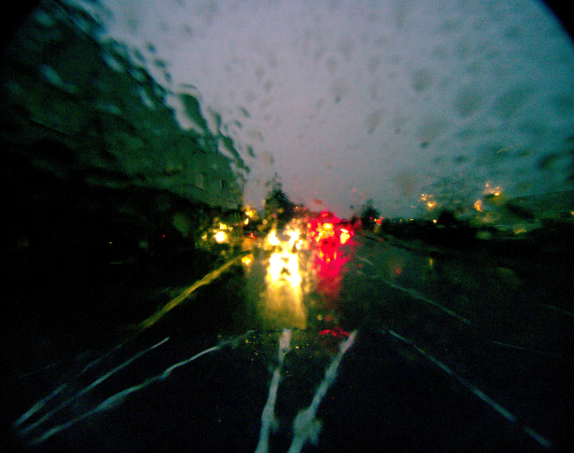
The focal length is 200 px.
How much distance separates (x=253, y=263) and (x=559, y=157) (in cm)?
1130

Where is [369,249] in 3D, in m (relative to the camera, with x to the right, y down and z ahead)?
(17.02, 4.27, 41.90)

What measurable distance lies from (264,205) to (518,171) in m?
43.6

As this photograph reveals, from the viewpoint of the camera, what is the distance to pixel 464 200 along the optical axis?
22.3 meters

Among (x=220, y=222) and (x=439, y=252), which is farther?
(x=220, y=222)

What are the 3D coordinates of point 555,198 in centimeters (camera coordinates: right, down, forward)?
(852, -95, 641)

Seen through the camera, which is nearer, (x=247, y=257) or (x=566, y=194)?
(x=566, y=194)

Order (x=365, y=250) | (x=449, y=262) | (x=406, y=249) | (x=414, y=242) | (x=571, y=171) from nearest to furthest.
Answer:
(x=571, y=171), (x=449, y=262), (x=406, y=249), (x=414, y=242), (x=365, y=250)

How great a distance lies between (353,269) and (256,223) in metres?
48.7

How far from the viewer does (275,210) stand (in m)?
46.0

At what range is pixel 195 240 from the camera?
15.4 m

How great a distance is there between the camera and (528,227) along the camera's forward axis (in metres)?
17.4

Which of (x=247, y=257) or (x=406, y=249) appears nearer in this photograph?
(x=247, y=257)

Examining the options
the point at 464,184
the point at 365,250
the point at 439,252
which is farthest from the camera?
the point at 365,250

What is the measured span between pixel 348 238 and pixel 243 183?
34.0 meters

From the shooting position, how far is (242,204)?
995 inches

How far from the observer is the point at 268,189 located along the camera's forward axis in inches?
1918

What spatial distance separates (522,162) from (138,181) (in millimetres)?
14756

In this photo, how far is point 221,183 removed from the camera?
18500 millimetres

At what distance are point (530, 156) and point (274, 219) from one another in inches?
1601

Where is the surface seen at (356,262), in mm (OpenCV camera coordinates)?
(3199, 1578, 9484)

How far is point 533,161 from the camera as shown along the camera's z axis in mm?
6592

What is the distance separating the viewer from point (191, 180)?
1321cm
